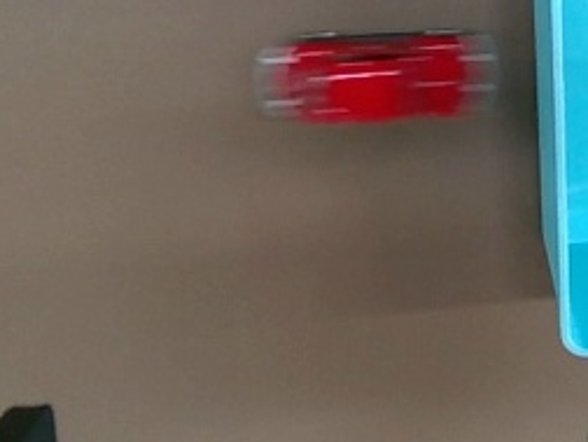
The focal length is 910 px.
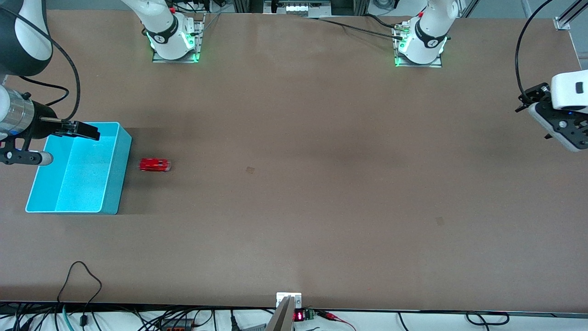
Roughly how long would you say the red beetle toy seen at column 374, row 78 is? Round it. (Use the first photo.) Around 0.13 metres, longest side.
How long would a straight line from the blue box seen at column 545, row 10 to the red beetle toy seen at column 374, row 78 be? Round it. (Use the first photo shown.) ~0.09 metres
